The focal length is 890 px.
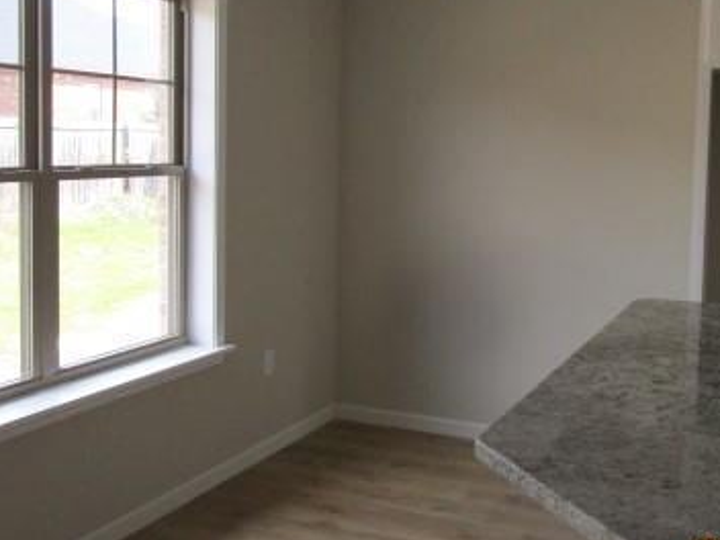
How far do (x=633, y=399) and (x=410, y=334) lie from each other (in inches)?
127

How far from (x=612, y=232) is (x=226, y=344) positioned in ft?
6.19

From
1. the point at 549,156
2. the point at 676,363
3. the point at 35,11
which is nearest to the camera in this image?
the point at 676,363

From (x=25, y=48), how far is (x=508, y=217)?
7.84ft

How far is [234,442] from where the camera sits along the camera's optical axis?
13.8 ft

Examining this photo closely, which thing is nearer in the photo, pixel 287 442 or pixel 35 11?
pixel 35 11

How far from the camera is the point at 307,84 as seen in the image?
14.6 ft

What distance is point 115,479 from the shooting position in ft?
11.6

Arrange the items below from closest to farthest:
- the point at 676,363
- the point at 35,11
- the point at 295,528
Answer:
1. the point at 676,363
2. the point at 35,11
3. the point at 295,528

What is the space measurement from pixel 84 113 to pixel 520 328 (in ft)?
7.65

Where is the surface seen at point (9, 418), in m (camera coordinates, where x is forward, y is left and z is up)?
(3.00, 1.11, -0.47)

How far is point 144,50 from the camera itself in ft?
11.9

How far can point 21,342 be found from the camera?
3.23 m

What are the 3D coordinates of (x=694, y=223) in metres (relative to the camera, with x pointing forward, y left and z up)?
(3.84, -1.49, 0.20)

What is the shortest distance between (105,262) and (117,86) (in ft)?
2.22

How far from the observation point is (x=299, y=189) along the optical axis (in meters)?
4.49

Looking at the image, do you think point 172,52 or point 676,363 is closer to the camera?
point 676,363

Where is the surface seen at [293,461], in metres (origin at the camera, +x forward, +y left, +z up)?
(4.38, 0.31, -0.91)

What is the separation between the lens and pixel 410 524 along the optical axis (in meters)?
3.67

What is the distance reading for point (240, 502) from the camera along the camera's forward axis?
12.8 feet

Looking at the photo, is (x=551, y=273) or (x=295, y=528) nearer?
(x=295, y=528)

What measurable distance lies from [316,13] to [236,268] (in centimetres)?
140

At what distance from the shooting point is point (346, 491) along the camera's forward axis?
4002mm
